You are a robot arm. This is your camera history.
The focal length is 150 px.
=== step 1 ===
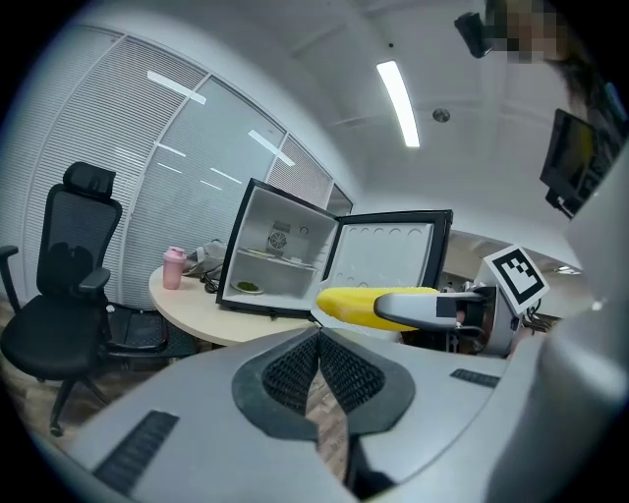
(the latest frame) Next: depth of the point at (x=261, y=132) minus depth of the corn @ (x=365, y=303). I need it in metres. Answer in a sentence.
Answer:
I'd say 1.15 meters.
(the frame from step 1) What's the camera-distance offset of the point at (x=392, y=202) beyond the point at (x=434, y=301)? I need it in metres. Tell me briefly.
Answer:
2.44 meters more distance.
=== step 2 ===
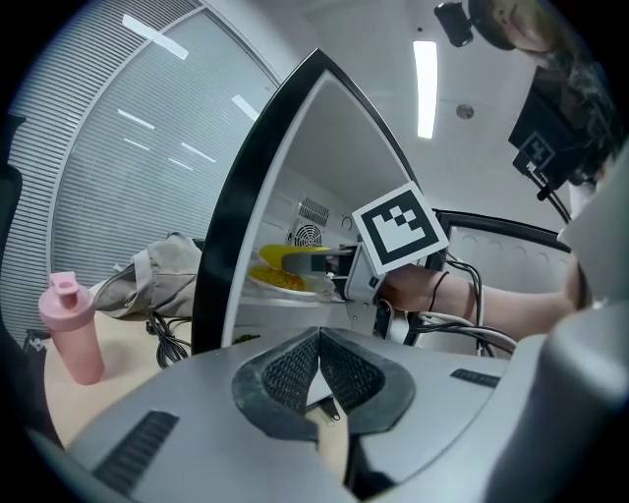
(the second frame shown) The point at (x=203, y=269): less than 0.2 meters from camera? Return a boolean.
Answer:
True
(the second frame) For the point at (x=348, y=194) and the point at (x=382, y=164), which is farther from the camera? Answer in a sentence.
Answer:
The more distant is the point at (x=348, y=194).
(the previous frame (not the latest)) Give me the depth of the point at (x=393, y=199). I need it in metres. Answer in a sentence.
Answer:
The depth is 2.54 meters.
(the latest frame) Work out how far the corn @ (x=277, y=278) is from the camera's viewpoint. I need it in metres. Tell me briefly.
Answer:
Approximately 0.20 meters.
